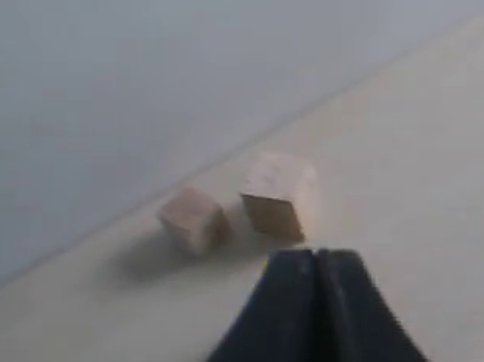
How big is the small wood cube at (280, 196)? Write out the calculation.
Actual size ≈ 6.9 cm
Edge pixels: (271, 234), (291, 157)
Size in pixels = sqrt((291 - 271)^2 + (234 - 157)^2) = 80 px
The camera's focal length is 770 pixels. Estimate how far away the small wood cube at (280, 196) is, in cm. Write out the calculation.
Distance from the camera = focal length * actual size / size in pixels = 770 * 6.9 / 80 = 66.4 cm
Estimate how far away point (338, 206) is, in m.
0.685
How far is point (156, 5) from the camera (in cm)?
63.0
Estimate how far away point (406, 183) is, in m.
0.690
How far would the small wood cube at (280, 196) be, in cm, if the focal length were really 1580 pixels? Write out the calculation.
Distance from the camera = focal length * actual size / size in pixels = 1580 * 6.9 / 80 = 136.3 cm
